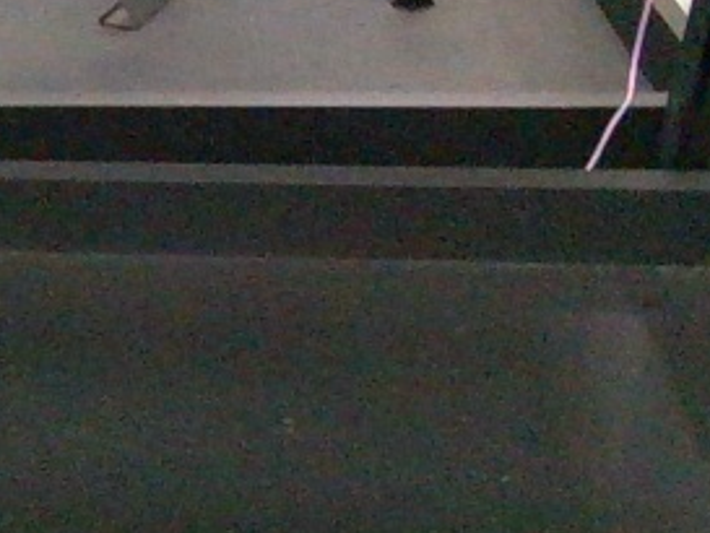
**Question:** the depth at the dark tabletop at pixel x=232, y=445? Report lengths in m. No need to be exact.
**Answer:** 0.65 m

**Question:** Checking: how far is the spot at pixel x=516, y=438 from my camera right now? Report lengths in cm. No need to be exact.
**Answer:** 67 cm

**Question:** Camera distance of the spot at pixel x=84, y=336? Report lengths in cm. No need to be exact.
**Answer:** 72 cm

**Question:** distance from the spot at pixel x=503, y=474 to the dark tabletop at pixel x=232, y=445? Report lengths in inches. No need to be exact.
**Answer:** 6 in

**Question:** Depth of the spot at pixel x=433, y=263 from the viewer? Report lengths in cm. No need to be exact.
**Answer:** 82 cm

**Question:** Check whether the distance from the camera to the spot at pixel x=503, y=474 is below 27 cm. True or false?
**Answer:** False

